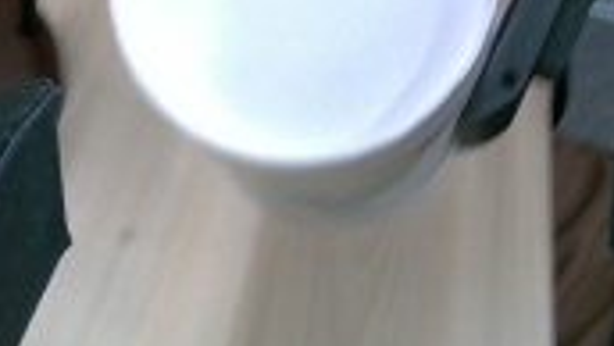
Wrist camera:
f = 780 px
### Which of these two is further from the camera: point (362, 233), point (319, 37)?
point (362, 233)

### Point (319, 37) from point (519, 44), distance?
~5.6 centimetres

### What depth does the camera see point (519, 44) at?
~14.5 centimetres

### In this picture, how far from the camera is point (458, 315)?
~27.5 centimetres

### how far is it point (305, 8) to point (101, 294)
~17.0 centimetres

